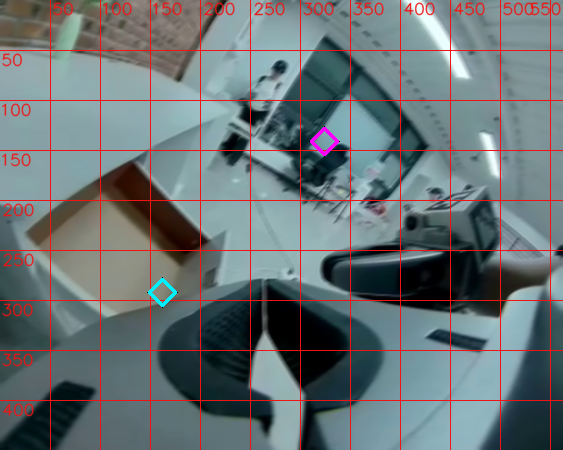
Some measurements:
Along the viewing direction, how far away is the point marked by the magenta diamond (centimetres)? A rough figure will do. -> 339
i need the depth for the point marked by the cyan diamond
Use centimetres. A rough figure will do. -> 38
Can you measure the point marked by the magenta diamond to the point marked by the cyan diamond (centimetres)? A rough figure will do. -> 371
